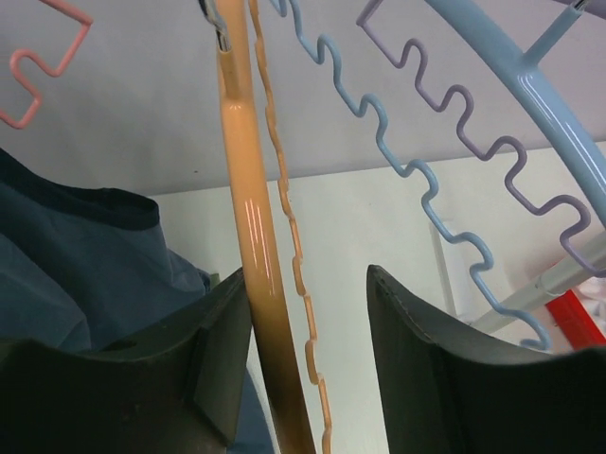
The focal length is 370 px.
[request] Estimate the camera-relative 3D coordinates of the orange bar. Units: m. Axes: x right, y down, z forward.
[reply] [-0.023, -0.038, 0.125]
